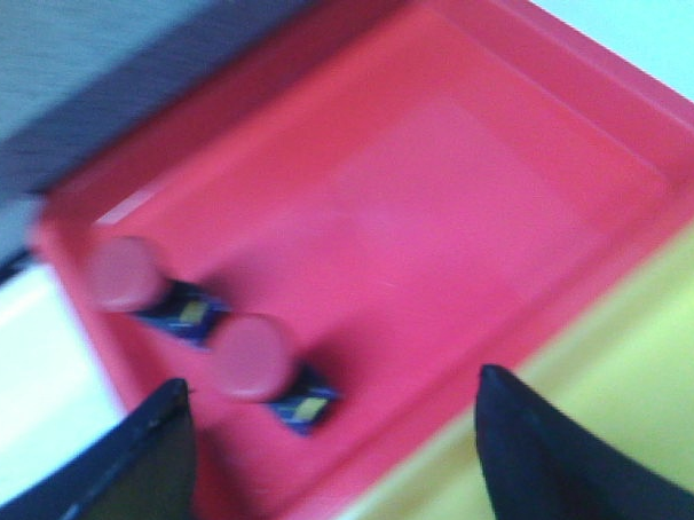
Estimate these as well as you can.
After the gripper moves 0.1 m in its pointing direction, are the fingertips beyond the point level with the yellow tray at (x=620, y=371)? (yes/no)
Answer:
no
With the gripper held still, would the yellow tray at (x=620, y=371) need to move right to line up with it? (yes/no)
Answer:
no
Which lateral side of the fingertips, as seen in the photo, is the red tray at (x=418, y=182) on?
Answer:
right
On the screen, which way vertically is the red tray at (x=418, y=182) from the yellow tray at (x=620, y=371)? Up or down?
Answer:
up
